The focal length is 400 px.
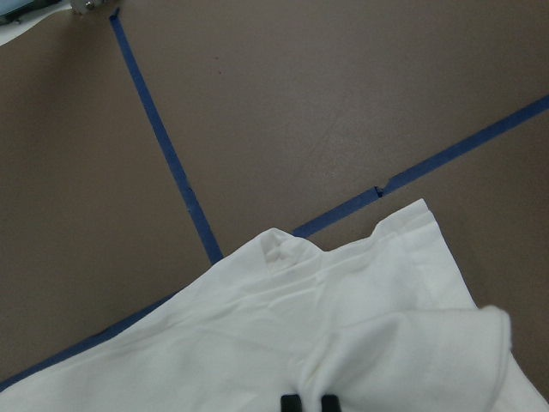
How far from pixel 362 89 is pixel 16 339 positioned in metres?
0.329

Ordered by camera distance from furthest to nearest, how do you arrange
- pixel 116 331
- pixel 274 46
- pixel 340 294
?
pixel 274 46 → pixel 116 331 → pixel 340 294

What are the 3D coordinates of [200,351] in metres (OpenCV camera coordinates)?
(-0.048, 0.093, 0.250)

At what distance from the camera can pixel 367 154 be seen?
0.989ft

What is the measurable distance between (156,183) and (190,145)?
43 mm

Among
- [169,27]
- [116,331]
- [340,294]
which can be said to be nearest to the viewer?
[340,294]

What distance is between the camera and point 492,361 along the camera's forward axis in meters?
0.196

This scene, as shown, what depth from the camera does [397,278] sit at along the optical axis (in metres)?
0.243

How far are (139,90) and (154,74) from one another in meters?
0.023

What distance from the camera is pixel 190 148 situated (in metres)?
0.340

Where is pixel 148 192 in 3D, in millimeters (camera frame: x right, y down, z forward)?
(-104, -10, 327)

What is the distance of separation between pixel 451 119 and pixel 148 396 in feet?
0.938

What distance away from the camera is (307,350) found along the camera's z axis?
9.42 inches

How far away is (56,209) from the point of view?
1.111 feet

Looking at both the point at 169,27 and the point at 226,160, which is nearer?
the point at 226,160

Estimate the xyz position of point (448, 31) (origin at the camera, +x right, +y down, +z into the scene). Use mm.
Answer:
(150, -151, 344)

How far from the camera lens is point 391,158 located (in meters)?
0.296

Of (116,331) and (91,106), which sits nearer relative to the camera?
(116,331)

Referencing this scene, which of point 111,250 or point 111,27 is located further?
point 111,27

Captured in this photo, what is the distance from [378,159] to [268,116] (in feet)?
0.333

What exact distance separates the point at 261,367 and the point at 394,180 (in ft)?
0.515

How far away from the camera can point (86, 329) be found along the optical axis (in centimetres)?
28.1

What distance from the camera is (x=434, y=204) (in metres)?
0.272
